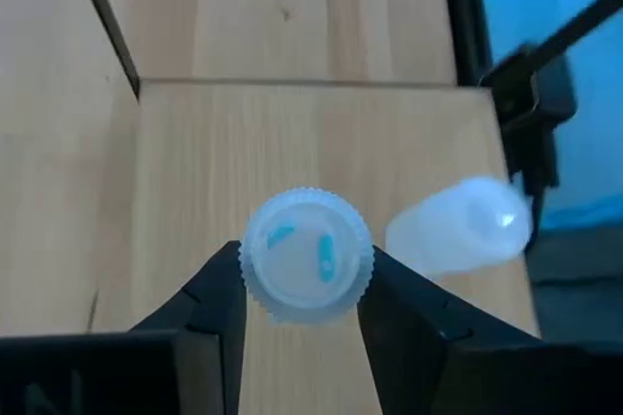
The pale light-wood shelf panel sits 20 cm from the camera.
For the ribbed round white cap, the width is 3 cm.
